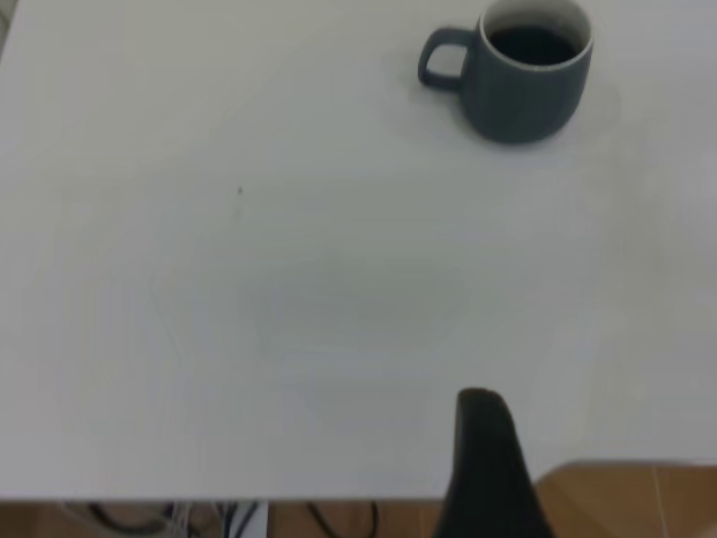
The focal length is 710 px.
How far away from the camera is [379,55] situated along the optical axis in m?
0.603

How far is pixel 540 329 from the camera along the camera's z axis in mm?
490

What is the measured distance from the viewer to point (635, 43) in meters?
0.599

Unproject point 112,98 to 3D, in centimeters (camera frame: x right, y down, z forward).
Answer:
(-20.2, -14.0, 59.1)

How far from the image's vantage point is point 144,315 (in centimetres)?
50.5

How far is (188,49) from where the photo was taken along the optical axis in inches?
24.10

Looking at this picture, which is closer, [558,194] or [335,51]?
[558,194]

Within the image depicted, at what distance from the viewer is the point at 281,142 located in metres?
0.567

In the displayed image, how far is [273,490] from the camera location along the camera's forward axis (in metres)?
0.451

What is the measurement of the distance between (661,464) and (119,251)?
0.401 meters

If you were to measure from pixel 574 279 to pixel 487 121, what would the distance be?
5.51 inches

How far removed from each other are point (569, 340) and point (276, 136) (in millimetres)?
275

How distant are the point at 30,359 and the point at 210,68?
27.5cm

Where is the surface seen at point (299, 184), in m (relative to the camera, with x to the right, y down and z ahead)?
(-0.046, -0.066, 0.549)

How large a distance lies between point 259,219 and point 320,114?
0.107m

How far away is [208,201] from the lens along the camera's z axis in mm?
545

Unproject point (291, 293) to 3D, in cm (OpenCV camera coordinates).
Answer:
(-4.8, 1.8, 50.9)

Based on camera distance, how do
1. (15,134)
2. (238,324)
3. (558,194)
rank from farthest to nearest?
(15,134) > (558,194) > (238,324)

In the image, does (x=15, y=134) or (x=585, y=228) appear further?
(x=15, y=134)

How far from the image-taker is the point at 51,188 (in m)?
0.554

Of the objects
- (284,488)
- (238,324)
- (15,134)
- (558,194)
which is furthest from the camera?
(15,134)

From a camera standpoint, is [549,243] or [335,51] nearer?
[549,243]

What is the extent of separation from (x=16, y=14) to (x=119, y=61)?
4.46 inches
